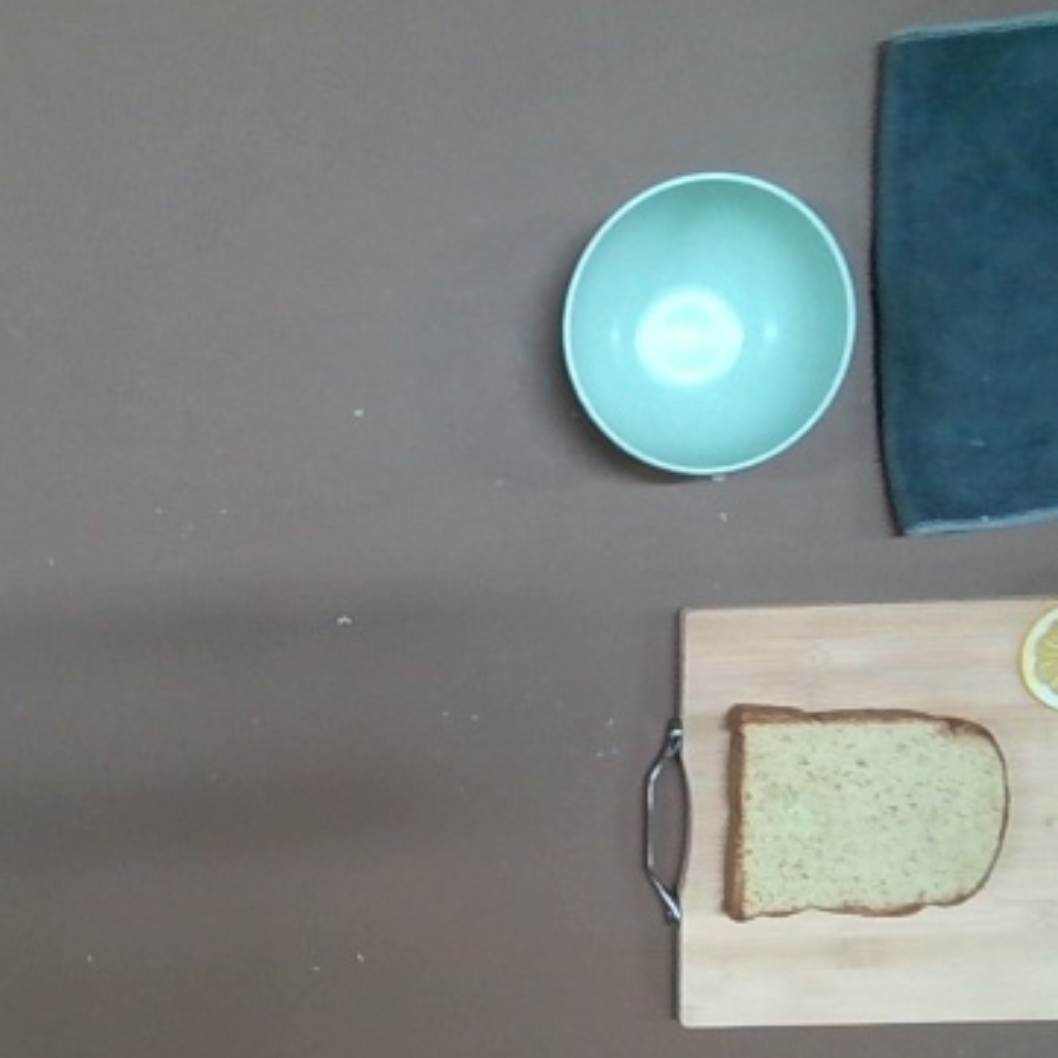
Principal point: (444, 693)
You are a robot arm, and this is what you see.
**Question:** What would the coordinates of the bread slice be in the camera's reference frame (x forward, y left, z up), in meters?
**Answer:** (0.611, -0.228, -0.065)

